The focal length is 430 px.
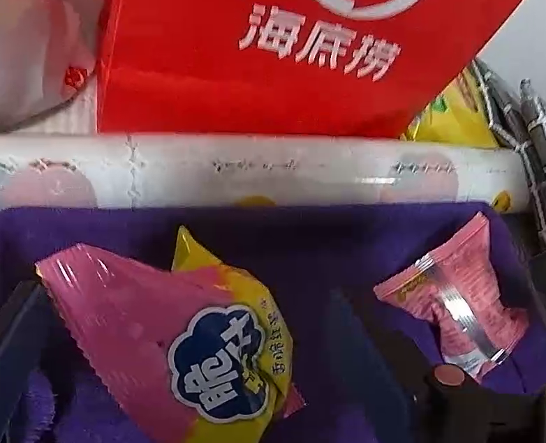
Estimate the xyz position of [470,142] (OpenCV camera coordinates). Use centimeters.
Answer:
(17.9, -6.4, 35.0)

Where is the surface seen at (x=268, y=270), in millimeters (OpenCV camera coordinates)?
(-2, 26, 226)

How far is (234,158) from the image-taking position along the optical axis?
0.686 feet

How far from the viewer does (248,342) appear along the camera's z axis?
0.133 m

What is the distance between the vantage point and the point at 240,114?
9.74 inches

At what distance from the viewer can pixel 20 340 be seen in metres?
0.083

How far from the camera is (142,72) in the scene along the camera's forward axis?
0.207 meters

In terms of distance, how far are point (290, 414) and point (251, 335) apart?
0.275 feet

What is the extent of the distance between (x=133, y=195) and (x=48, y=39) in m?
0.105

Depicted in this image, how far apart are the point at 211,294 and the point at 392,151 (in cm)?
18.1

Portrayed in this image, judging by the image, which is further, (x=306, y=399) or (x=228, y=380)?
(x=306, y=399)

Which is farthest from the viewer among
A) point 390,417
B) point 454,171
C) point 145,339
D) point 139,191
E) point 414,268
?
point 454,171

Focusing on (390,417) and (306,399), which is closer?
(390,417)

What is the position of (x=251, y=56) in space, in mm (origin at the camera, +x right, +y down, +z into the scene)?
(-9, -86, 215)

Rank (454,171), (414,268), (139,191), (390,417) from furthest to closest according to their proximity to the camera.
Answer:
(454,171) → (414,268) → (139,191) → (390,417)

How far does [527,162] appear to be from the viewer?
362 millimetres

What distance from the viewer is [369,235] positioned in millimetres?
257

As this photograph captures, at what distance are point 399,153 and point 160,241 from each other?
16.5 centimetres

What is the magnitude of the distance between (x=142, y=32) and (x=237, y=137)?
0.072 meters

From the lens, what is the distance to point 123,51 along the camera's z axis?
19.2 cm

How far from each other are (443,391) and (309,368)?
143mm

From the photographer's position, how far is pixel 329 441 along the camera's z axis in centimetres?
19.6
